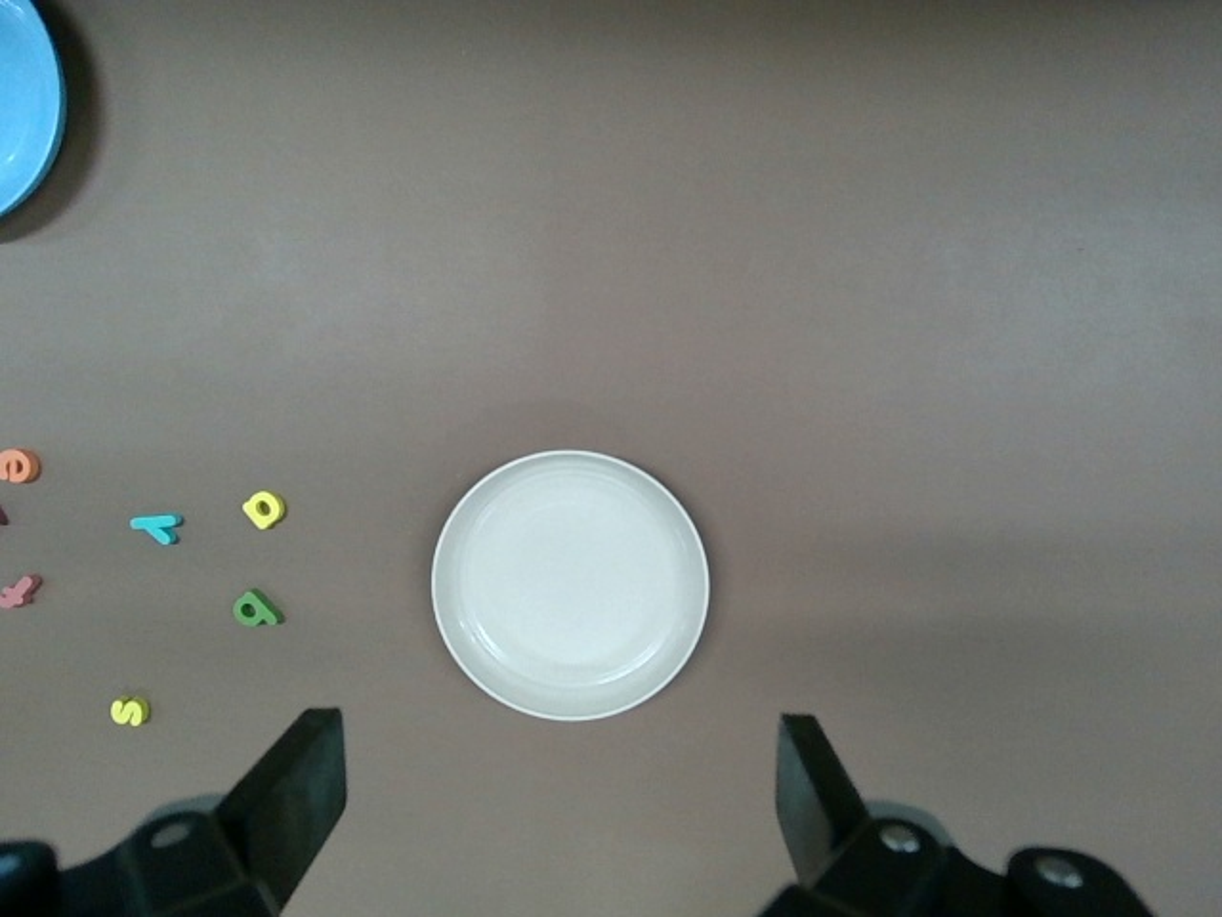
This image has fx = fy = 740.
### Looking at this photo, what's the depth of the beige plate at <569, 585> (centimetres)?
I'd say 54.7 centimetres.

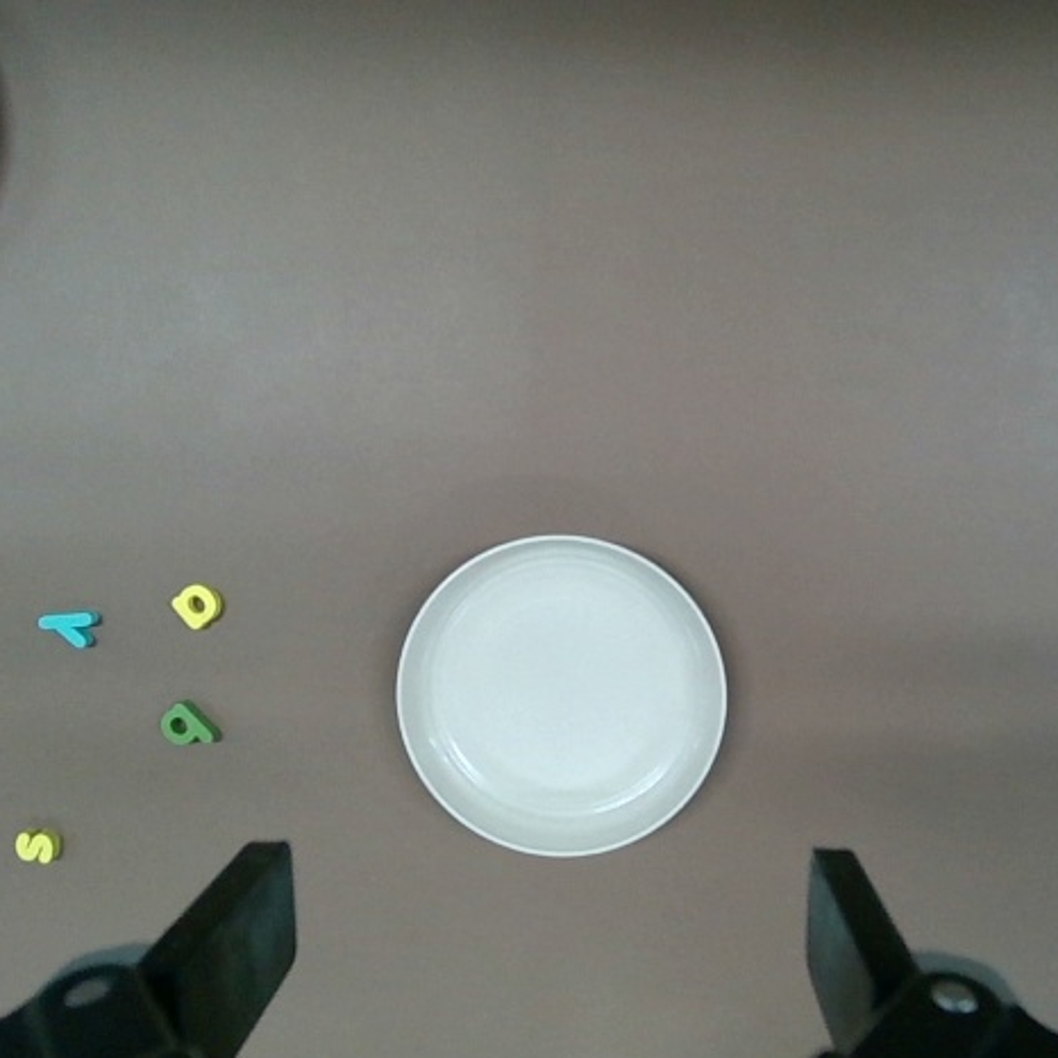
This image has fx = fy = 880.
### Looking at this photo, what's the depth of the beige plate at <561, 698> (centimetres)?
I'd say 54.7 centimetres.

